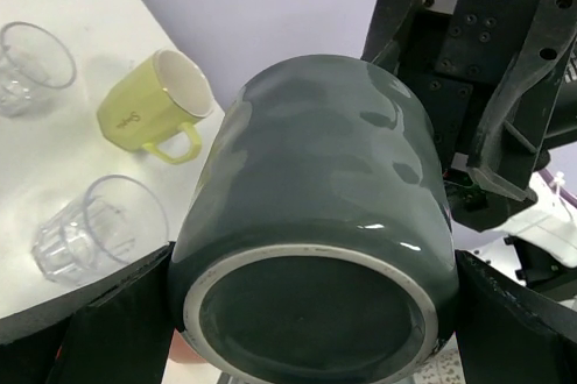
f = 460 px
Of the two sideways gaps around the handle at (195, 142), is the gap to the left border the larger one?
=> no
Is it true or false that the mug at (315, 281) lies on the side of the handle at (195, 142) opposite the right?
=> false
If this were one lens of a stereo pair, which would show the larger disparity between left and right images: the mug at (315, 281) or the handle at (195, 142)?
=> the mug
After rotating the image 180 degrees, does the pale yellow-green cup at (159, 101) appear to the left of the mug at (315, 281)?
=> no
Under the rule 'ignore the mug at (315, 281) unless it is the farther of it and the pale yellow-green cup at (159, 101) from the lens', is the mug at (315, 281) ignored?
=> yes
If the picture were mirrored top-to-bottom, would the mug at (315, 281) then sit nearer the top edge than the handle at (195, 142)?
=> yes
